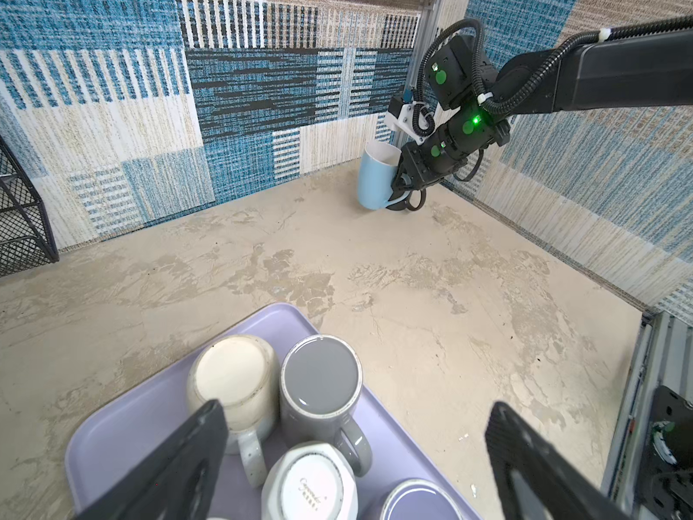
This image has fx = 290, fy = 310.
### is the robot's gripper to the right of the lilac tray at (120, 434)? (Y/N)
Y

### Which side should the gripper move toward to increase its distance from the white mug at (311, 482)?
Right

